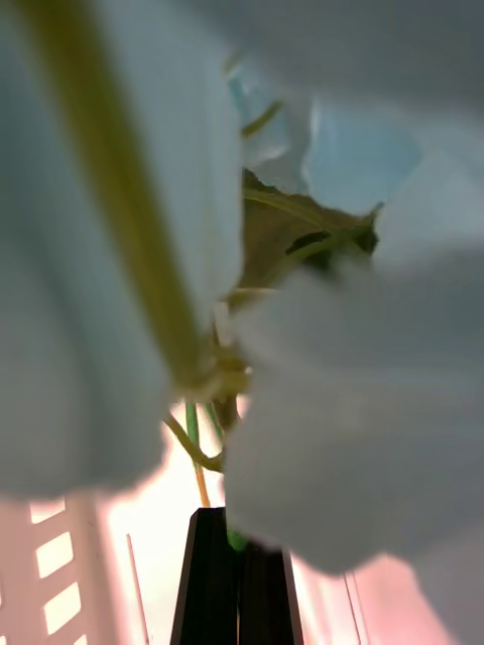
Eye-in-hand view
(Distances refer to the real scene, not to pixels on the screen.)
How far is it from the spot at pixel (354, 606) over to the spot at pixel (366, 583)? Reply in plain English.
Looks like 1.2cm.
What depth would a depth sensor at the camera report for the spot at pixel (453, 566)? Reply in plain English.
It's 16.0cm away.
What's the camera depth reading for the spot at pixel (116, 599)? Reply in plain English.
Approximately 20.8cm.
